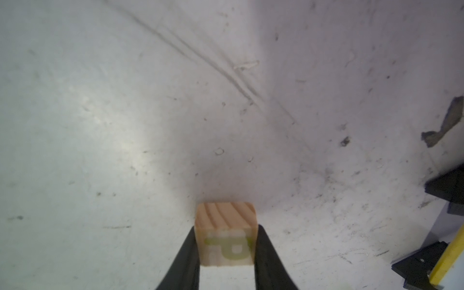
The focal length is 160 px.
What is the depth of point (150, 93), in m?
0.06
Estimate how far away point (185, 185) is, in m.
0.08
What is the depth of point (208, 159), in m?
0.08
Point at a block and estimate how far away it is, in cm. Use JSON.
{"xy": [226, 224], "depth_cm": 7.7}
